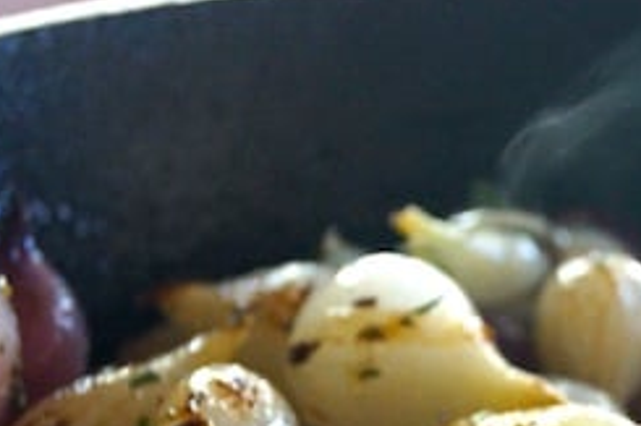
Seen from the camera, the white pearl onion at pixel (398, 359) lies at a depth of 35cm.
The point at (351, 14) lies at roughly 42cm from the camera.
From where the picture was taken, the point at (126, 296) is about 40cm away.
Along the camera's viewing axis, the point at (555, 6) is 43cm out.
